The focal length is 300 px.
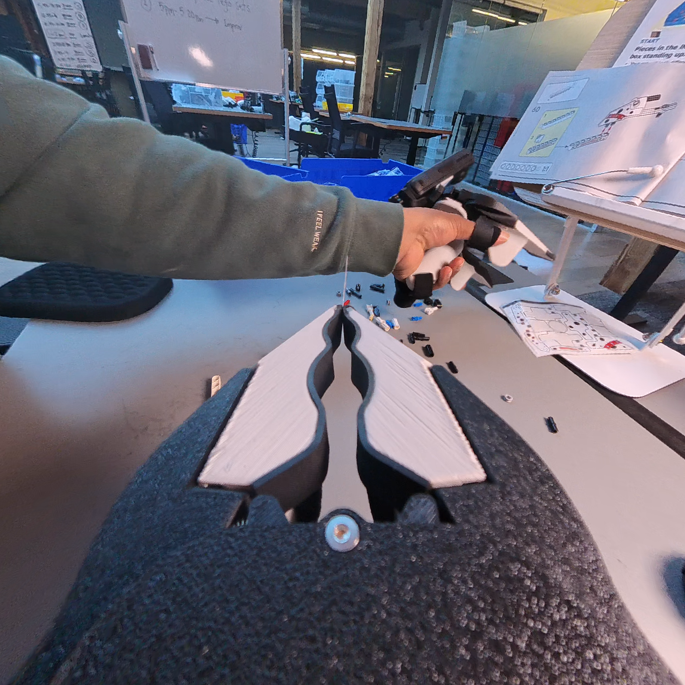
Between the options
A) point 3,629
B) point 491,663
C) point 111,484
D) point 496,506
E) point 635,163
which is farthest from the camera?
point 635,163

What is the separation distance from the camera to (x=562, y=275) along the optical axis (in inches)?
90.66

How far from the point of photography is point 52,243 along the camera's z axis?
253mm

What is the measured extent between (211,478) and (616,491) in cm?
31.5

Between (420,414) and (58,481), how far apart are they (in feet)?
0.885

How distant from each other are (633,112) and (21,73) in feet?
1.778

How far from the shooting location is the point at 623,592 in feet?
0.616

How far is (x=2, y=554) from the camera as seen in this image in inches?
7.10

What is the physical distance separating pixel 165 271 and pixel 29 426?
0.167m

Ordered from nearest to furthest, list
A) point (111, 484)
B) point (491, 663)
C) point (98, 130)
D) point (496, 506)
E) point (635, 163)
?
1. point (491, 663)
2. point (496, 506)
3. point (111, 484)
4. point (98, 130)
5. point (635, 163)

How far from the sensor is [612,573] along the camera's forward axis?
0.641ft

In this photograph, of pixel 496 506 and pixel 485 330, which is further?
pixel 485 330

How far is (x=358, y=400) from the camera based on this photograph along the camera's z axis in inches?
11.53

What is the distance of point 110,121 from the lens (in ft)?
0.801

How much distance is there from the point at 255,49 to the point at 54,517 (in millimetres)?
2719

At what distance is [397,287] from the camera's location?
1.218 feet

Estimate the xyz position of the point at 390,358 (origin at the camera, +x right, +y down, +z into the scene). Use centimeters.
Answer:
(1.6, 0.5, 10.0)

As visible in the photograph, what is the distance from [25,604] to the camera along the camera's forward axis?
0.164m

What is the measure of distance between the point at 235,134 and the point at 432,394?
3.804 metres

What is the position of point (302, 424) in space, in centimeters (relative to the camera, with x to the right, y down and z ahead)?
(-1.0, 2.1, 7.7)

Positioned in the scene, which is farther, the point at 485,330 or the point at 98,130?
the point at 485,330

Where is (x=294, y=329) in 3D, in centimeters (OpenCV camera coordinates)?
(-6.0, -1.7, 37.6)

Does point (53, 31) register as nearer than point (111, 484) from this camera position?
No
